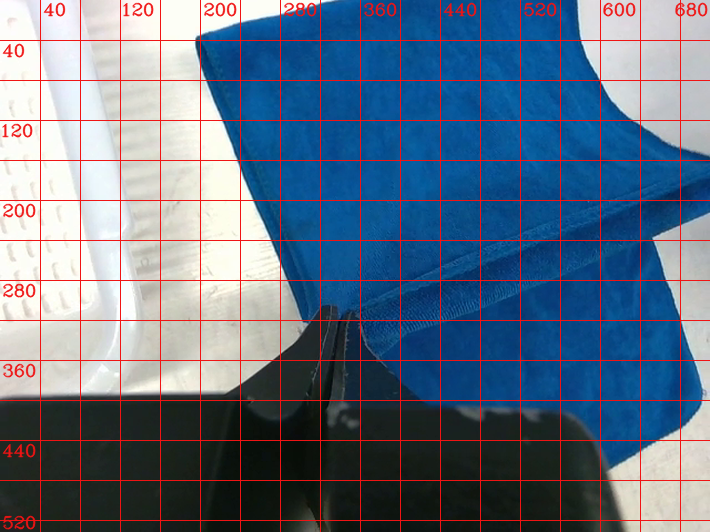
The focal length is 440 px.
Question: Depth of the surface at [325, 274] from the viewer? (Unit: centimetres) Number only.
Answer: 26.9

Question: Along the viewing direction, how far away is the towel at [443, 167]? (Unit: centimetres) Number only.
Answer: 29.3

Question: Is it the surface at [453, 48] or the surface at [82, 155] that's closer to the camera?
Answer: surface at [82, 155]

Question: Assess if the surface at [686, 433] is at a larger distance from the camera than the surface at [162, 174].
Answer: Yes.

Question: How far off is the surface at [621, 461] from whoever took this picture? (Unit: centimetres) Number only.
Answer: 32.3

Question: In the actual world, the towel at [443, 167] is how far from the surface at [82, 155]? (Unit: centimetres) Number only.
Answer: 22.0

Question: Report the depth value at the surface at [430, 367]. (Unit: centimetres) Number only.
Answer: 29.5

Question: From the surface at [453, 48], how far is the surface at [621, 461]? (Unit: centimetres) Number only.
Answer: 32.9

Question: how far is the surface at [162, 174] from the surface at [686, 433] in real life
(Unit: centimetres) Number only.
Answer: 43.0

